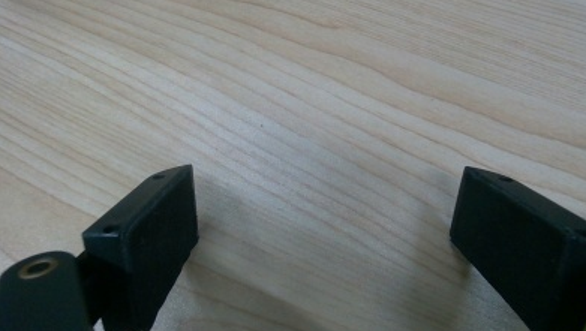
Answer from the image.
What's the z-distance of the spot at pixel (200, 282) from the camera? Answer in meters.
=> 0.094
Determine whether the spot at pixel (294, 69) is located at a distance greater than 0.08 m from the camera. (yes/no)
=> yes
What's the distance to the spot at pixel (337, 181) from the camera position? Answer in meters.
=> 0.109
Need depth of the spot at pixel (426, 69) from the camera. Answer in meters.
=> 0.134
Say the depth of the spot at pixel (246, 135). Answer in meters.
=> 0.118
